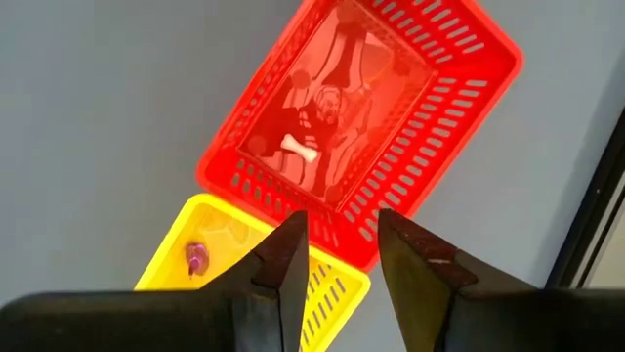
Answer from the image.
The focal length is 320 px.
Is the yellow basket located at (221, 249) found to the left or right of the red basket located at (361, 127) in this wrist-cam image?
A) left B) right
A)
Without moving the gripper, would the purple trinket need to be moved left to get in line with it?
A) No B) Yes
A)
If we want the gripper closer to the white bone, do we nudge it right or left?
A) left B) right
A)
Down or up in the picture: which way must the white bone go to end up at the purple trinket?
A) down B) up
A)
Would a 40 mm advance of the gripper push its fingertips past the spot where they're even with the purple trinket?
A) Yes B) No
B)
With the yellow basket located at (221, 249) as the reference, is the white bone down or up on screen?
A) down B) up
B)
